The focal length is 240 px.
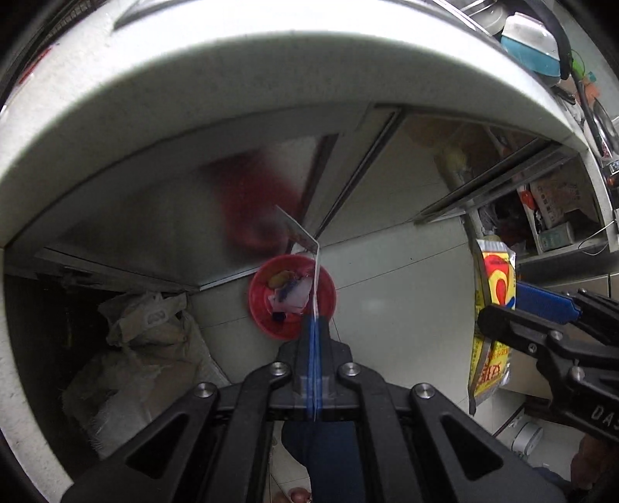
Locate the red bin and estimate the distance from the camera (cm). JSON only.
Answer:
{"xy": [292, 296], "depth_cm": 66.5}

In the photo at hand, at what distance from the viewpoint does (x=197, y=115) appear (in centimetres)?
8.1

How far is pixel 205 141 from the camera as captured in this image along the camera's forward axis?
105mm

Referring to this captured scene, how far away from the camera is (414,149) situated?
0.218 meters

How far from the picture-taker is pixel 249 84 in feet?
0.241

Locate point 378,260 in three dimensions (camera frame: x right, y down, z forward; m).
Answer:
(0.240, 0.003, 0.830)

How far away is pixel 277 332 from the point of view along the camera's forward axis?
558mm

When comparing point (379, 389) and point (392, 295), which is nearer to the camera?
point (379, 389)

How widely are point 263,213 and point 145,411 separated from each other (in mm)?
423

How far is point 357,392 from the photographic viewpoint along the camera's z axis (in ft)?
0.227

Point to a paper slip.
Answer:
(308, 245)

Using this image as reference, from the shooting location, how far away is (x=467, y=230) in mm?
938

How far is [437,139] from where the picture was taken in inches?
7.86

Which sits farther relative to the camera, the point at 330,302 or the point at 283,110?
the point at 330,302

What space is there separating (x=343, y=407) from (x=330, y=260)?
73.3 cm

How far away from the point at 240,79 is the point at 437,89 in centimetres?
11.3

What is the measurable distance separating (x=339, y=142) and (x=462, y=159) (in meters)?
0.251

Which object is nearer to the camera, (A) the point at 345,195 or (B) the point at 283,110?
(B) the point at 283,110

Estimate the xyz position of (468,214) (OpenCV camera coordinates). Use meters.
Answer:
(0.721, -0.213, 0.899)
